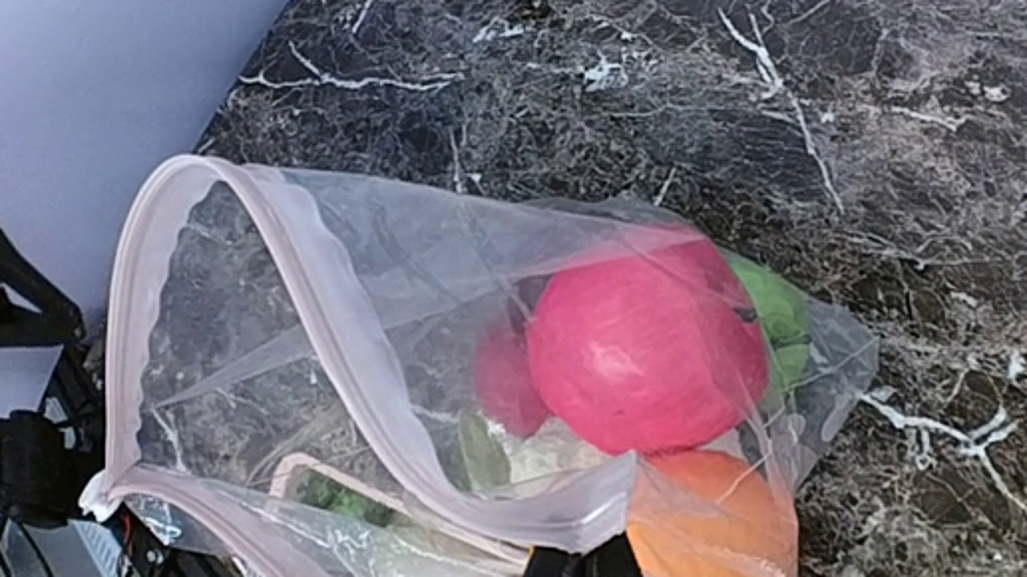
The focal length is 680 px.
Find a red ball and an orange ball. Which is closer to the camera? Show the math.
Red ball: at (645, 341), depth ≈ 19.5 cm
Orange ball: at (711, 530), depth ≈ 17.1 cm
Depths: 17.1 < 19.5
Closer: orange ball
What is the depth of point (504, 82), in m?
0.50
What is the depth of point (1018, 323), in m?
0.31
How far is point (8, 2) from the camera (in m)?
0.45
